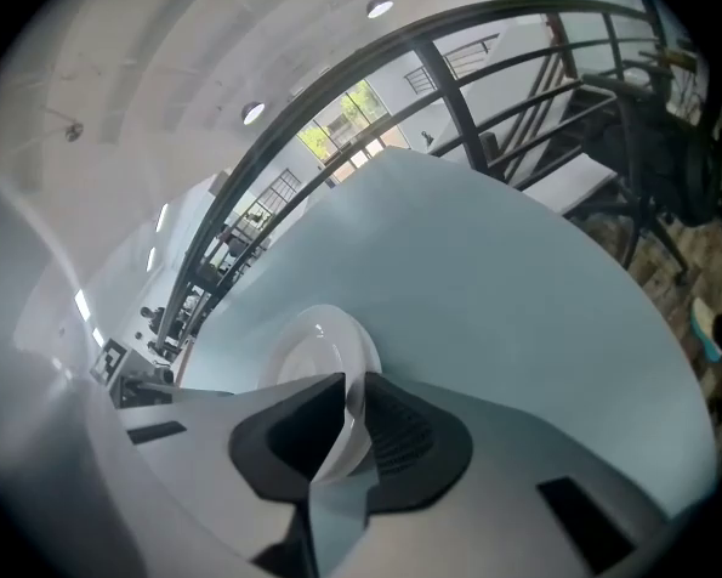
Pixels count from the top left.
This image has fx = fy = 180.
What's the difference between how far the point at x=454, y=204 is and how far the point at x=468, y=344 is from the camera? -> 7 cm
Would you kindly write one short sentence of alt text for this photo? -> A gripper with dark fingertips reaches a white plate on a table beside a dark railing.
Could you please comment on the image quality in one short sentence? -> The wide-angle view is strongly curved, with dark corners and a slightly hazy, soft look.
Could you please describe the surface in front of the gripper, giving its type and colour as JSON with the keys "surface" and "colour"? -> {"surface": "table", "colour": "pale blue"}
